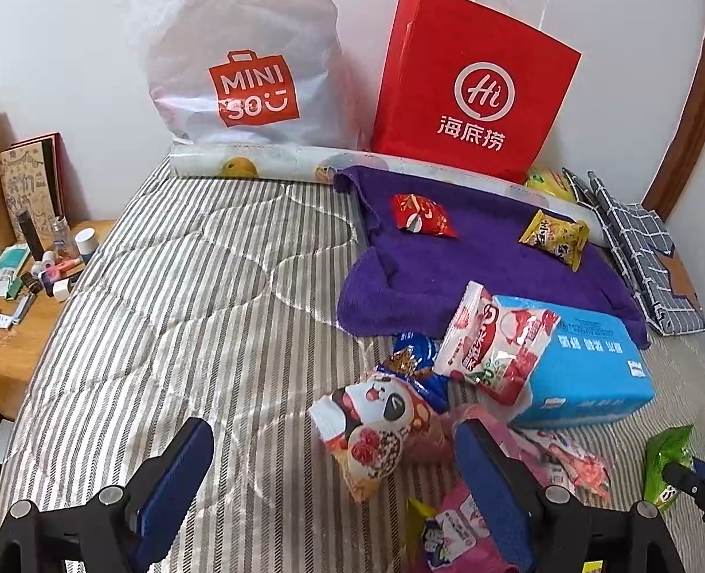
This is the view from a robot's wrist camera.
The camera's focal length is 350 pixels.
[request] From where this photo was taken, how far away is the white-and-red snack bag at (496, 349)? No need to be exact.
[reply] Seen from the camera, the white-and-red snack bag at (496, 349) lies at a depth of 8 in.
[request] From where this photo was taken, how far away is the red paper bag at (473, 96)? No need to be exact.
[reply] Seen from the camera, the red paper bag at (473, 96) lies at a depth of 15 in.
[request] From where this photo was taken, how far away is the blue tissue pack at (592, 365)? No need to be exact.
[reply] Seen from the camera, the blue tissue pack at (592, 365) lies at a depth of 8 in.
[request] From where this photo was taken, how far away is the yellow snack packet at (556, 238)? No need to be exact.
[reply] Seen from the camera, the yellow snack packet at (556, 238) lies at a depth of 15 in.
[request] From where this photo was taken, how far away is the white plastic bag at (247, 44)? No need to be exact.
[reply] Seen from the camera, the white plastic bag at (247, 44) lies at a depth of 11 in.
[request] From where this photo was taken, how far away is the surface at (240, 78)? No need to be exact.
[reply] Seen from the camera, the surface at (240, 78) lies at a depth of 13 in.
